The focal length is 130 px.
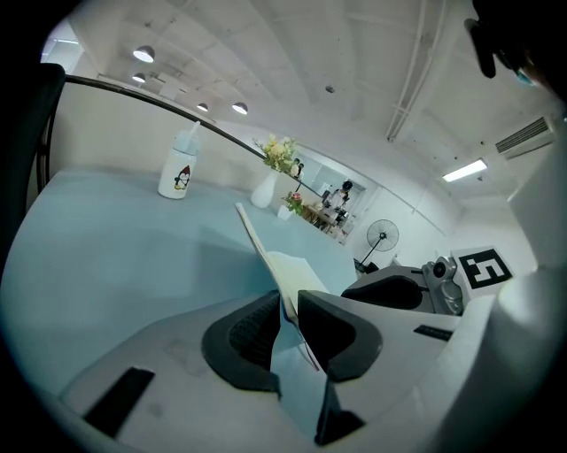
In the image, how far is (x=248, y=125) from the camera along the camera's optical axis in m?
4.214

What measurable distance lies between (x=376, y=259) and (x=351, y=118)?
13.316ft

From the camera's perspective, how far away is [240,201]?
58.8 centimetres

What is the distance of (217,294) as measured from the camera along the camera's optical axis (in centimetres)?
17.1

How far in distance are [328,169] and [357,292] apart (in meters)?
4.557

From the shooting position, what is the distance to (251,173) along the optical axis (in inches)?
31.92

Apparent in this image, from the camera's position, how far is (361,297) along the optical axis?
132 millimetres

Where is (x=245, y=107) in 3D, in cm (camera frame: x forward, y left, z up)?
(313.5, 121.9, 355.1)

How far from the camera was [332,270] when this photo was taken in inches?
17.69

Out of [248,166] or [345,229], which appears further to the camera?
[345,229]

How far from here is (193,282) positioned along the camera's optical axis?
164 millimetres

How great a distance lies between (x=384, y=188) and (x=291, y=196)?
3507 millimetres

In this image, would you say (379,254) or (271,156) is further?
(379,254)

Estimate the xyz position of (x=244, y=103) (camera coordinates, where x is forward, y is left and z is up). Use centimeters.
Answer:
(303.7, 125.6, 361.1)

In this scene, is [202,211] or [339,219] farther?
[339,219]

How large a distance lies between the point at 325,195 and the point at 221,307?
3660 mm

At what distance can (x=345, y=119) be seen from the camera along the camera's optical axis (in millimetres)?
3081

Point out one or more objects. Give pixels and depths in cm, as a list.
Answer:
- notebook [275, 257]: 31.8 cm
